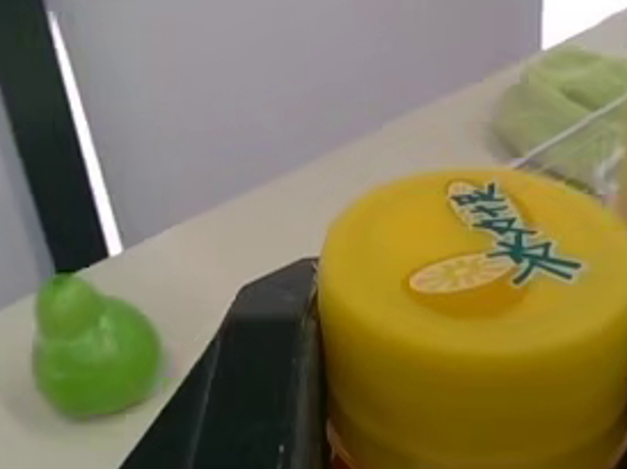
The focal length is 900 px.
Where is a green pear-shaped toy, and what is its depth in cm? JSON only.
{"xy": [94, 355], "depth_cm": 51.8}
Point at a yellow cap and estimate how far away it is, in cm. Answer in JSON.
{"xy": [481, 298], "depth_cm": 8.0}
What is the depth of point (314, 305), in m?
0.086
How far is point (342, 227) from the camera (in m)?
0.092
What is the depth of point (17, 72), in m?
0.722
